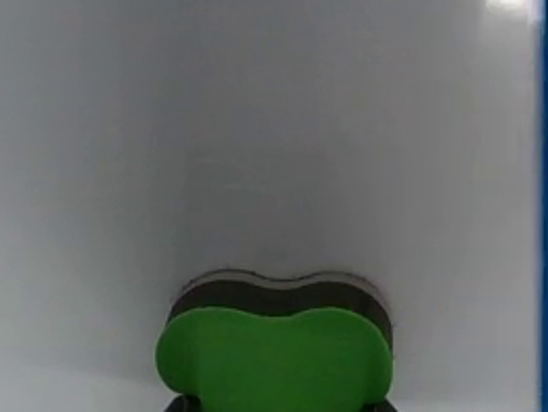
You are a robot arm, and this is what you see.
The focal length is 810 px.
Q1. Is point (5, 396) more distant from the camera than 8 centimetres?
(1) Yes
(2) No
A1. (1)

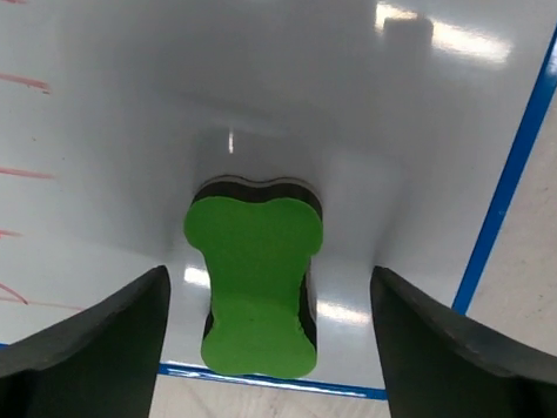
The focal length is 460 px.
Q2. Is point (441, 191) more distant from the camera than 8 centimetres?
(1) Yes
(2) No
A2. (1)

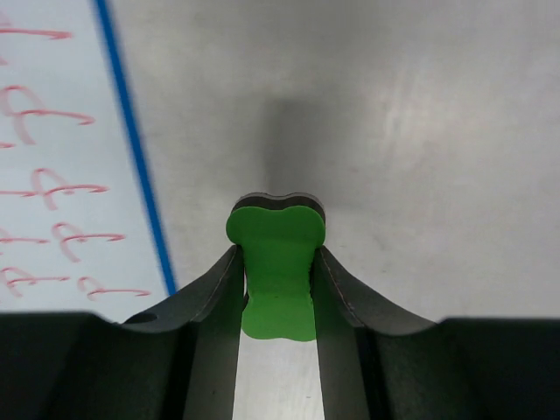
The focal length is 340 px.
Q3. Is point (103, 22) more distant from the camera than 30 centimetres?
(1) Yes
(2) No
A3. (2)

